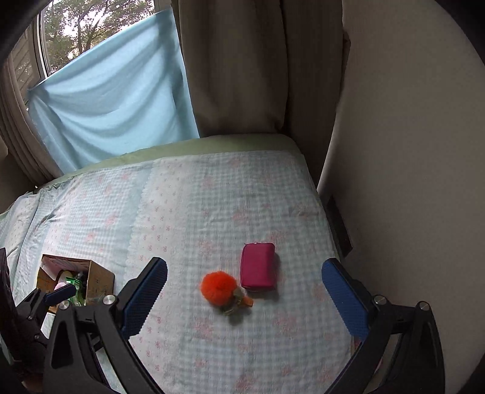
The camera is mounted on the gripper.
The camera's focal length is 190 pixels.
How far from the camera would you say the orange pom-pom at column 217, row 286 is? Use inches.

13 in.

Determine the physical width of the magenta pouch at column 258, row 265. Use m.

Best guess: 0.08 m.

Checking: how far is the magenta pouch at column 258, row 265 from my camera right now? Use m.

Somewhere near 0.36 m.

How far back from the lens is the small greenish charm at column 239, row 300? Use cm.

It's 33 cm away.

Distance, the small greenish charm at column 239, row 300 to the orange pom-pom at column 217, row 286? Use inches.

I get 2 in.

